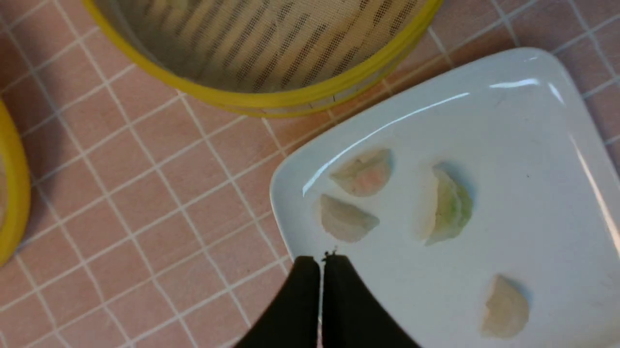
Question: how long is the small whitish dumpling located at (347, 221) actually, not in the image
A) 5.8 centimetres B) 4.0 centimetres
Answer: B

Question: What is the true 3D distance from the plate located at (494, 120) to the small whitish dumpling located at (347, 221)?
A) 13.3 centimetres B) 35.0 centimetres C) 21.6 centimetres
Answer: A

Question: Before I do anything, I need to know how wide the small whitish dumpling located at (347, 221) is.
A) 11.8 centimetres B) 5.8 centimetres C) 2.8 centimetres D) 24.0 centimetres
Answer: C

